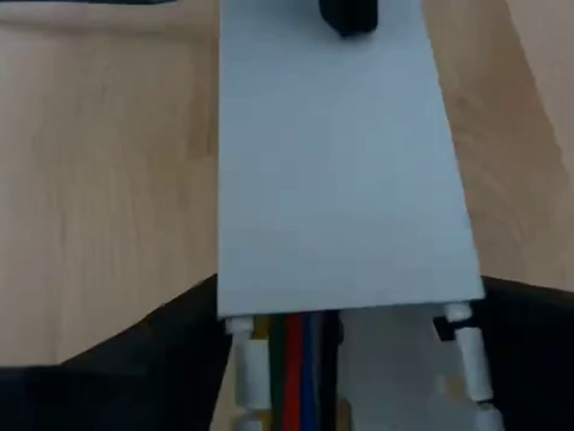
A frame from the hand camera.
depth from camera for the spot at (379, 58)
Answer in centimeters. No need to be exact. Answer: 10 cm.
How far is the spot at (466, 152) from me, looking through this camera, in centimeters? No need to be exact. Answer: 13 cm.
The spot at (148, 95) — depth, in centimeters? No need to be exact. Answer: 15 cm.
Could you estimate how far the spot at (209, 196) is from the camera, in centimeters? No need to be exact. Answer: 14 cm.
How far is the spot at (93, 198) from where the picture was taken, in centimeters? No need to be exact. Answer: 14 cm.
